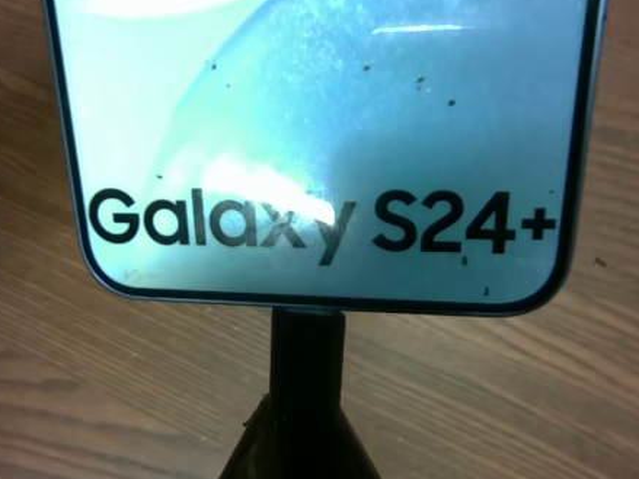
TCP delta to the phone ... 0.1 inches right / 2.3 inches up / 0.3 inches back
